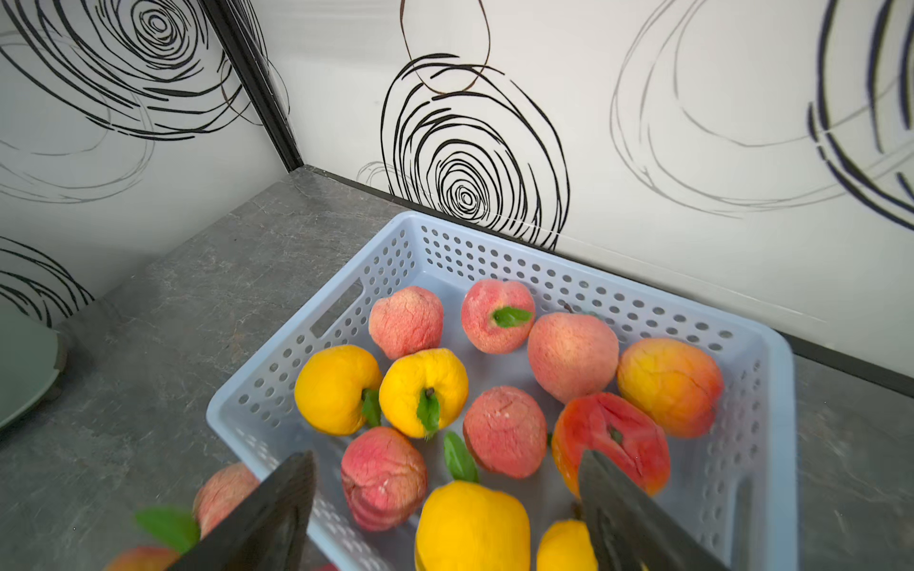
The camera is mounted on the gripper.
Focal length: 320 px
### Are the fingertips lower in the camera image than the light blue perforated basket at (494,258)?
yes

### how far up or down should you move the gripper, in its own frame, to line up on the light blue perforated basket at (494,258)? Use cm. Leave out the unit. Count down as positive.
+3.6

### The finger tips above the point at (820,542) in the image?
yes

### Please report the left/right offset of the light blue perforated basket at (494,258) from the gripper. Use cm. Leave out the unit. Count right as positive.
+4.6

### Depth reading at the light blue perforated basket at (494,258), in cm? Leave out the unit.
32.6

